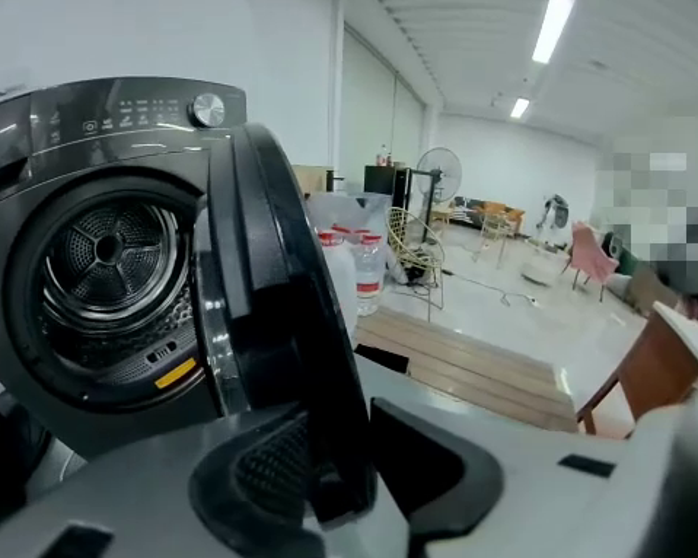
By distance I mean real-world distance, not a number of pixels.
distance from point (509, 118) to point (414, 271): 5.087 m.
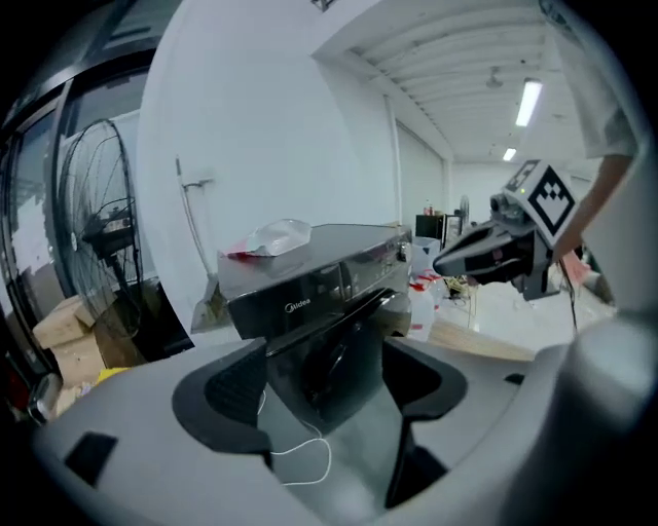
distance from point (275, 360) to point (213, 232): 0.792 m.
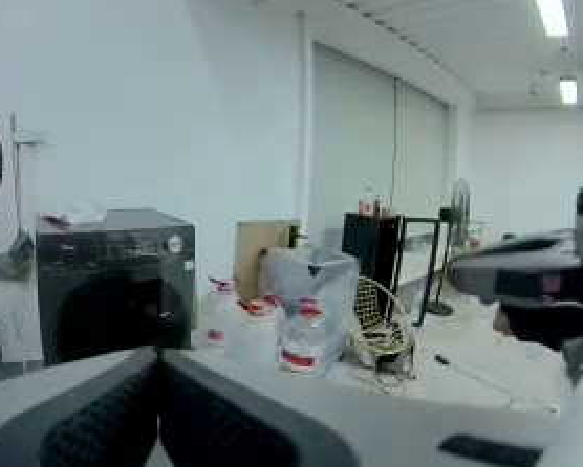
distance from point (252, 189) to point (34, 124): 1.548 m.
